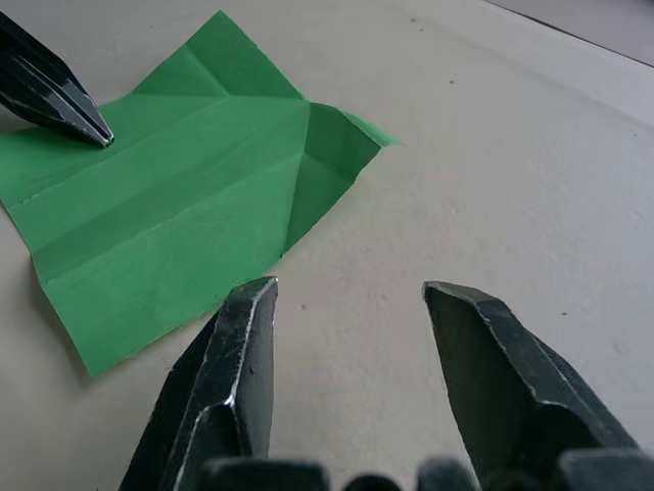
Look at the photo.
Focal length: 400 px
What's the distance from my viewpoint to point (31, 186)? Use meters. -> 0.182m
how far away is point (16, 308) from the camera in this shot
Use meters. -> 0.145m
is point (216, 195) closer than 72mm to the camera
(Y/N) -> N
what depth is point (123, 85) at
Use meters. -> 0.227m
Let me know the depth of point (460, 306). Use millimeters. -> 81mm
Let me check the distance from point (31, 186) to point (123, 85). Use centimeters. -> 8.1cm
